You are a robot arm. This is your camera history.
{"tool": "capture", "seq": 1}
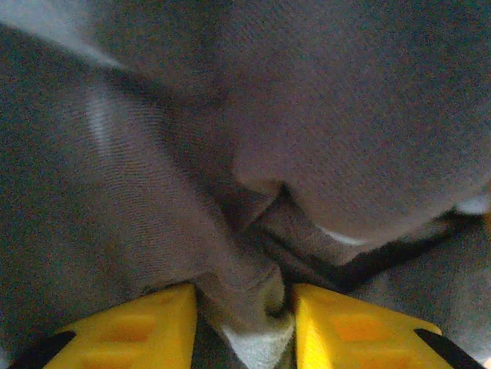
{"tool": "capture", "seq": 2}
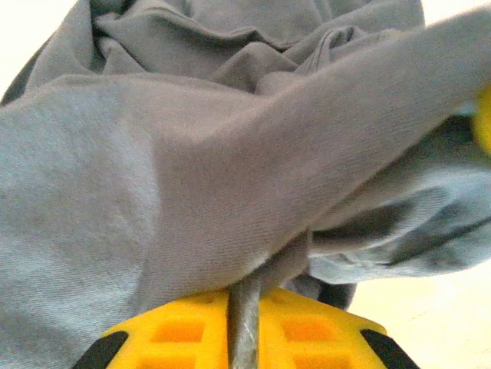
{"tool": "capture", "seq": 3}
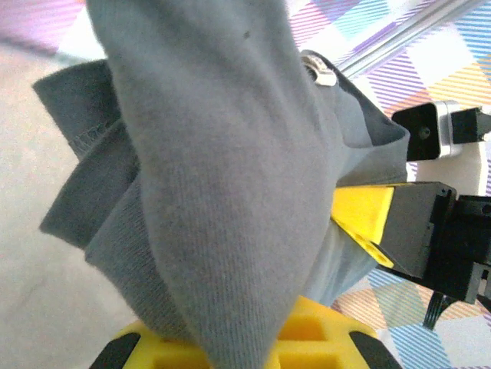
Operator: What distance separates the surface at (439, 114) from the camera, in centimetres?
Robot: ~21.1 cm.
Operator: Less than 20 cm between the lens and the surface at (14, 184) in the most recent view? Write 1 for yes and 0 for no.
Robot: 0
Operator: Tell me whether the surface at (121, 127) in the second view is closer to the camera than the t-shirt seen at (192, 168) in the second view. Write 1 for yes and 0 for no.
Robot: 0
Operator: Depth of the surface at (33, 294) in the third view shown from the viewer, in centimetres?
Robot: ~25.9 cm.
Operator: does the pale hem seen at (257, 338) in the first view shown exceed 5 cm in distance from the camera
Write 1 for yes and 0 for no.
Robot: 1
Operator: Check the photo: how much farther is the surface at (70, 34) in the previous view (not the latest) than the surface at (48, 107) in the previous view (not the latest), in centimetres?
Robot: ~4.5 cm.
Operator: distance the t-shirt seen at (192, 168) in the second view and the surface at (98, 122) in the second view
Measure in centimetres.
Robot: ~5.4 cm.
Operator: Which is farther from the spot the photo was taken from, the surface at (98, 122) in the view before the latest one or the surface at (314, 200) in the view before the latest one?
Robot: The surface at (98, 122) in the view before the latest one.
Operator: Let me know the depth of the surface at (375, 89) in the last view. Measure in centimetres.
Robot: ~65.6 cm.
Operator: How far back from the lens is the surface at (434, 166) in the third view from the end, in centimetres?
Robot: ~6.1 cm.
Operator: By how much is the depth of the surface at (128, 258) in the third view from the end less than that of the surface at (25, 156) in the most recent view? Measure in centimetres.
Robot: 22.4 cm.
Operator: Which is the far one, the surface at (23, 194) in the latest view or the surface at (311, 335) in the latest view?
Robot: The surface at (23, 194) in the latest view.
